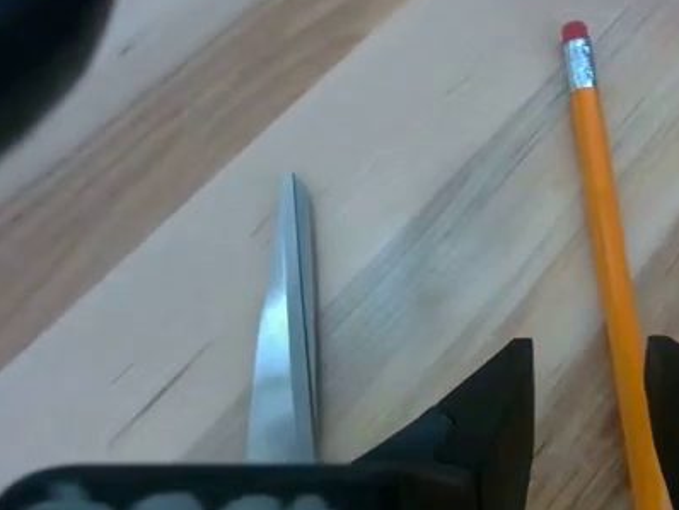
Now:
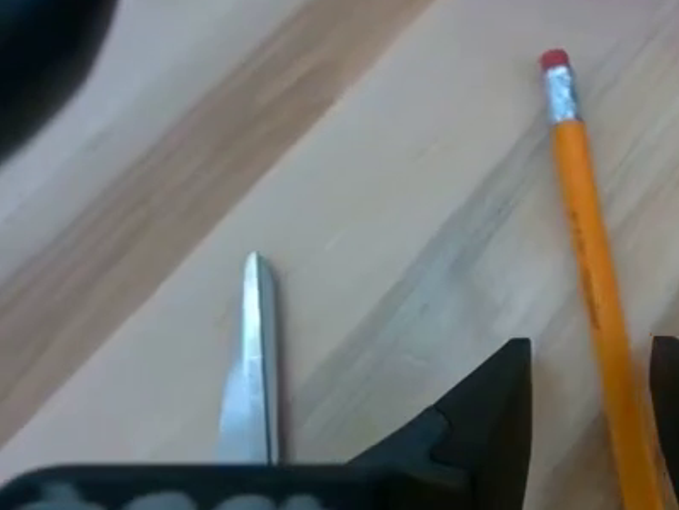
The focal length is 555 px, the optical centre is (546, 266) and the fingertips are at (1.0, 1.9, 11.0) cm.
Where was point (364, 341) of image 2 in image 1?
[394, 257]
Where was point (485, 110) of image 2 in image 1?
[508, 62]
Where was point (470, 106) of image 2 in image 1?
[494, 57]
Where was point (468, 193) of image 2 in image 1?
[491, 134]
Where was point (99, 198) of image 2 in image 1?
[130, 106]
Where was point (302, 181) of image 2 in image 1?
[335, 108]
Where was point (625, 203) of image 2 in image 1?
[629, 154]
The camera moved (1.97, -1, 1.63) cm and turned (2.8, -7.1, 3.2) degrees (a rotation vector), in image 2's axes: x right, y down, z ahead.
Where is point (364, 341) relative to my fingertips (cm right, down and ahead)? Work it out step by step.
Same point in image 1: (394, 257)
Lens distortion: small
With the camera's turn undone = (394, 257) rotated by (-2.8, 7.1, -3.2) degrees = (466, 290)
Parallax in x = 466 − 364 = 102 px
Pixels from centre = 466 − 546 = -80 px
Depth = (focal length × move right − pixels from centre × move ahead) / parallax = (555 × 1.97 − (-80) × 1.63) / 102 = (1093.35 − (-130.4)) / 102 = 1223.75 / 102 = 12.0 cm
Right of the camera = (x − centre x) × depth / focal length = (364 − 546) × 12.0 / 555 = -3.9 cm
Down from the camera = (y − centre y) × depth / focal length = (341 − 266) × 12.0 / 555 = 1.6 cm
From the fingertips = (right, down, depth) − fingertips = (-3.9, 1.6, 12.0) − (1.0, 1.9, 11.0) = (-4.9, -0.3, 1.0) cm
Between the fingers? maybe
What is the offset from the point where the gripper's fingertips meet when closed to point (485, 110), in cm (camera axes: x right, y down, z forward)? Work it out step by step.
Same point in image 1: (508, 62)
Lens distortion: small
With the camera's turn undone = (508, 62) rotated by (-2.8, 7.1, -3.2) degrees = (567, 93)
Parallax in x = 567 − 485 = 82 px
Pixels from centre = 567 − 546 = 21 px
Depth = (focal length × move right − pixels from centre × move ahead) / parallax = (555 × 1.97 − 21 × 1.63) / 82 = (1093.35 − 34.23) / 82 = 1059.12 / 82 = 12.9 cm
Right of the camera = (x − centre x) × depth / focal length = (485 − 546) × 12.9 / 555 = -1.4 cm
Down from the camera = (y − centre y) × depth / focal length = (110 − 266) × 12.9 / 555 = -3.6 cm
From the fingertips = (right, down, depth) − fingertips = (-1.4, -3.6, 12.9) − (1.0, 1.9, 11.0) = (-2.4, -5.5, 1.9) cm
Between the fingers? no
